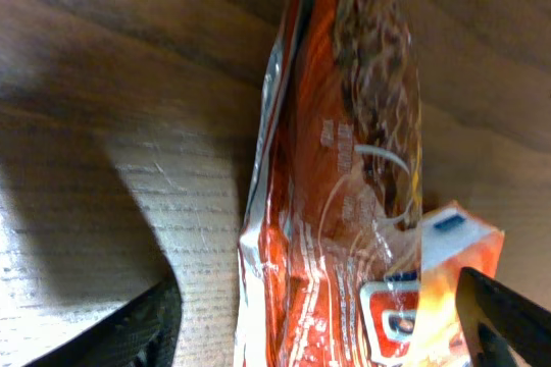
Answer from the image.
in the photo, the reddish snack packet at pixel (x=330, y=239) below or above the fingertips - above
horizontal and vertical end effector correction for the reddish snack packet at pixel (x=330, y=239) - right by 1 cm; up by 3 cm
